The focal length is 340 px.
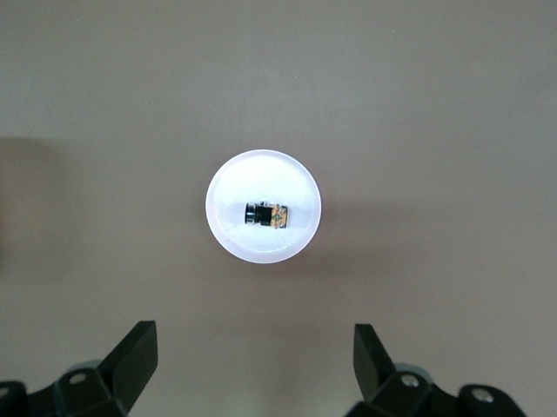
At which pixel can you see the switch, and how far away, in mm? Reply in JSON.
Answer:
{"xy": [265, 213], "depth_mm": 526}

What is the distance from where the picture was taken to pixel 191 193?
56.0 cm

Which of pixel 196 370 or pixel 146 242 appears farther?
pixel 196 370

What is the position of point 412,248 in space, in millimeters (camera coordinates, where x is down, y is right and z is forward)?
(65, 220, 558)

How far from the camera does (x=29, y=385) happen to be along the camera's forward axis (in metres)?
0.64

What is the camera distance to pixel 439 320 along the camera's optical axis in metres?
0.58

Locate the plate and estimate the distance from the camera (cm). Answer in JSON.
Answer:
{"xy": [262, 247], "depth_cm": 56.3}

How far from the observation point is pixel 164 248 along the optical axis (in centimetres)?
57.9

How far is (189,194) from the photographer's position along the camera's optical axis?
560 mm

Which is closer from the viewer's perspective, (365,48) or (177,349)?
(365,48)

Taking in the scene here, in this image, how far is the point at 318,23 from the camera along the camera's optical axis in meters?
0.50

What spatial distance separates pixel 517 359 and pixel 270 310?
441mm

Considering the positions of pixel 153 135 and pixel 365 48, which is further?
pixel 153 135

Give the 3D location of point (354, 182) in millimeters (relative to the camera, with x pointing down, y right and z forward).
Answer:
(-45, 119, 543)

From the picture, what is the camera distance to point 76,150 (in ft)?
1.82

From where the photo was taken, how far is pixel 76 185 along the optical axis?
566mm

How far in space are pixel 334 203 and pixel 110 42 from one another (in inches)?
17.22

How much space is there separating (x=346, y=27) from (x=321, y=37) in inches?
1.58

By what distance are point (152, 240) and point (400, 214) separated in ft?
1.38
